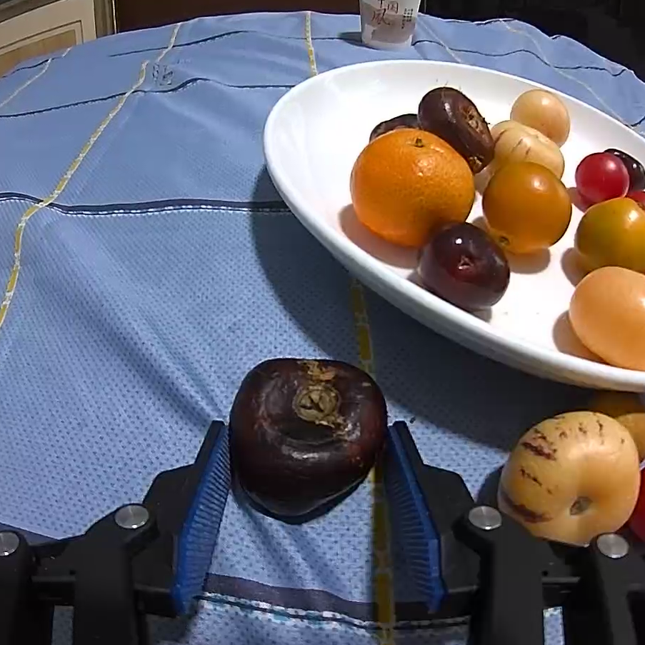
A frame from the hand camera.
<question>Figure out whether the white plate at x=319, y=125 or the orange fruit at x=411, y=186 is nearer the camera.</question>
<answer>The orange fruit</answer>
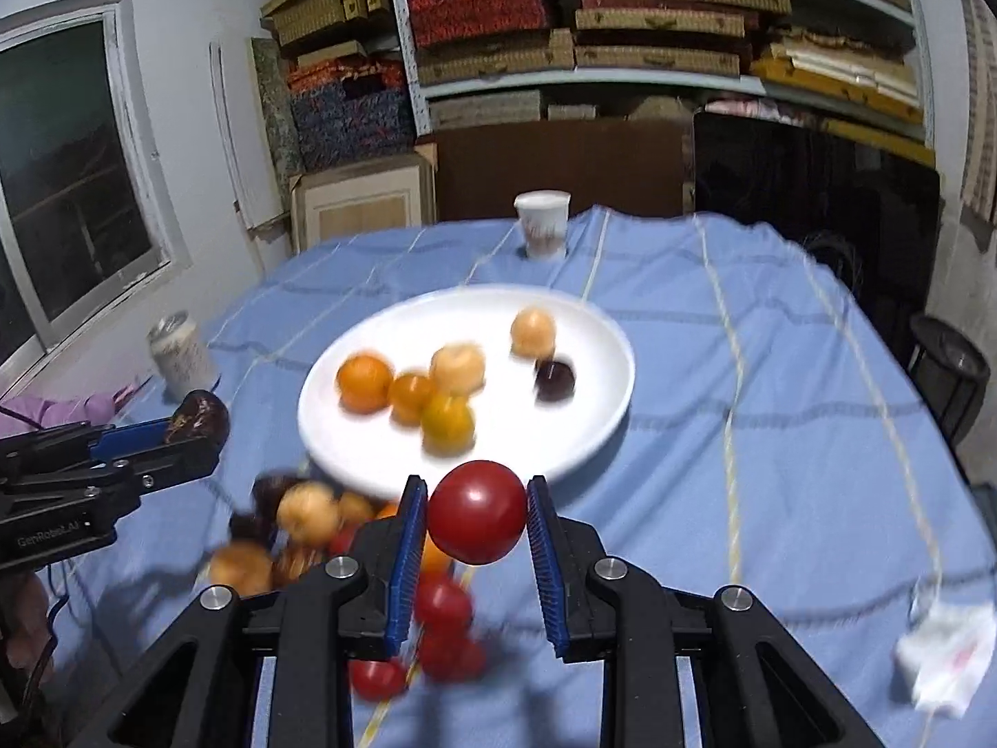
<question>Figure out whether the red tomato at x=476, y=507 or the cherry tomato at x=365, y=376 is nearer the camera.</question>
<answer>The red tomato</answer>
